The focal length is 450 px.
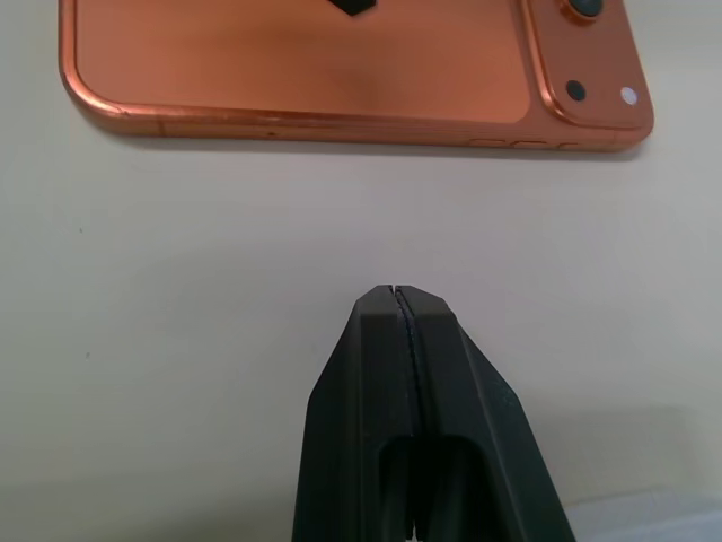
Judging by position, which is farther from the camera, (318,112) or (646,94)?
(646,94)

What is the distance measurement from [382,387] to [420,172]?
0.249 ft

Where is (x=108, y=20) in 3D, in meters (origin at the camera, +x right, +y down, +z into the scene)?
(-0.057, -0.058, 0.101)

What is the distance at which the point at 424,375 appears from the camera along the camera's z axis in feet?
0.21

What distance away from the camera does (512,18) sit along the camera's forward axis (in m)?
0.14

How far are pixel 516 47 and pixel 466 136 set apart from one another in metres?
0.04

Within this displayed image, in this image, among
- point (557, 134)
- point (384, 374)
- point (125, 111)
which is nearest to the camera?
point (384, 374)

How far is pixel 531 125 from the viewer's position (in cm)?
13.2

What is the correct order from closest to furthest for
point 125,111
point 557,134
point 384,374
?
point 384,374, point 125,111, point 557,134

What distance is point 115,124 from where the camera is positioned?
3.98 inches

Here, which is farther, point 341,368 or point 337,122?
point 337,122

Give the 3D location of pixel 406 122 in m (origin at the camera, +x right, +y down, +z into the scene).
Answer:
(0.014, -0.039, 0.118)

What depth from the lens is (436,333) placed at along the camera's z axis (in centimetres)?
7.0

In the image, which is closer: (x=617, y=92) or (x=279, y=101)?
(x=279, y=101)

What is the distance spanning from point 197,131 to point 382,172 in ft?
0.16

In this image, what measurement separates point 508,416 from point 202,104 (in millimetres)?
93

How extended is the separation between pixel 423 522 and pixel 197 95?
0.10 meters

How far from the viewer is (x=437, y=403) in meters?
0.06

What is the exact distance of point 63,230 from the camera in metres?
0.10

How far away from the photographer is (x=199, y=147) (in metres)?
0.11

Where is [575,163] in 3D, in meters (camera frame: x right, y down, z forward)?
(0.071, -0.035, 0.143)

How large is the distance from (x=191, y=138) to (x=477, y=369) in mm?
86

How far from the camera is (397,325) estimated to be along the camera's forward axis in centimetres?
7.4
